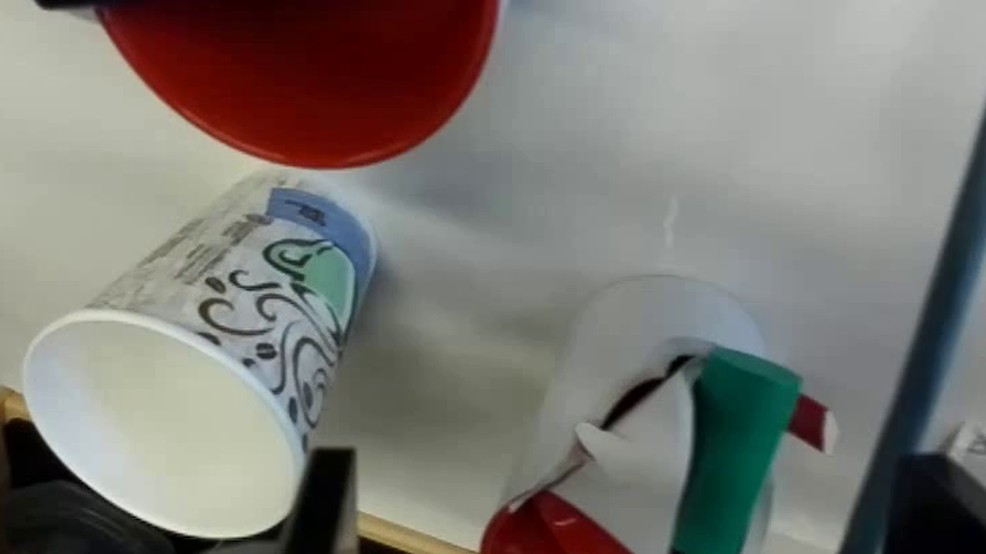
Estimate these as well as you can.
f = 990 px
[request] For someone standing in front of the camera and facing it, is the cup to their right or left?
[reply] right
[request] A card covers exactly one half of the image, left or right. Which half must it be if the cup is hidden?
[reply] left
